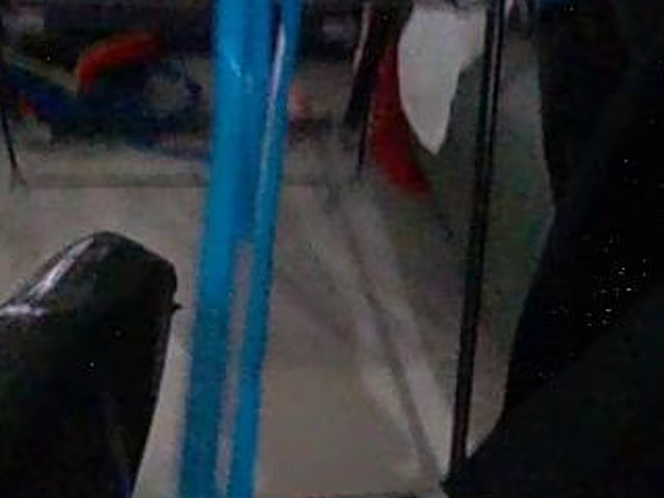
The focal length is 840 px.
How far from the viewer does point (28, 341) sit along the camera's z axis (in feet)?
0.24

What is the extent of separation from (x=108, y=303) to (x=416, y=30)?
89.2 centimetres

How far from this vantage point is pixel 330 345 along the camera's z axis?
40.74 inches

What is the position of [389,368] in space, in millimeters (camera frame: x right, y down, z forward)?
(71, 144, 1013)

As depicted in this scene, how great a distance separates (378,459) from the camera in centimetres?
91.5

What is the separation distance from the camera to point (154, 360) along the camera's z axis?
9.4 centimetres

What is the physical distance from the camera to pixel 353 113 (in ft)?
4.18

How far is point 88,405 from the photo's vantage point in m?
0.07

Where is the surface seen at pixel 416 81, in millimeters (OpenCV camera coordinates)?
(96, -189, 942)

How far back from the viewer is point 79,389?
74 mm

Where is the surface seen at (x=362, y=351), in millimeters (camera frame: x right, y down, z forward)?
(39, 126, 1030)

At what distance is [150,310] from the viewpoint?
9.2cm

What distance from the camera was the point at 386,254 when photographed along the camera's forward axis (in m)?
1.18
